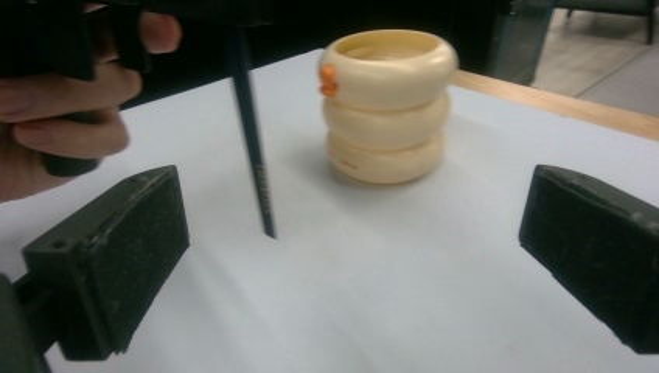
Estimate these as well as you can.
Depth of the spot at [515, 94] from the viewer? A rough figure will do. 435 millimeters
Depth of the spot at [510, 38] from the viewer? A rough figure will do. 1494 millimeters
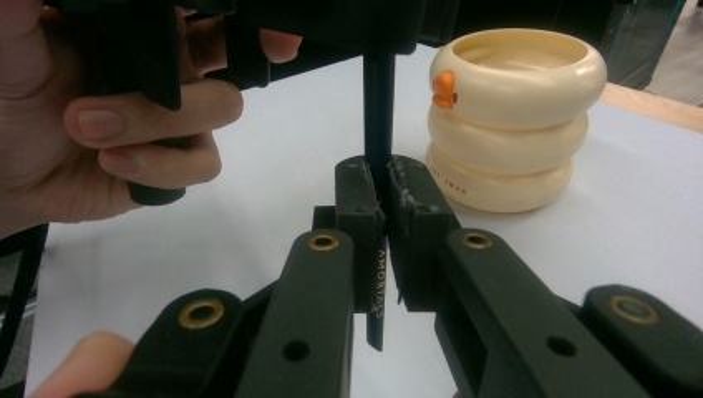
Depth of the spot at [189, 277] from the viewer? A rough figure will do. 234 millimeters
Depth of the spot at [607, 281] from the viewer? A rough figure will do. 201 millimeters
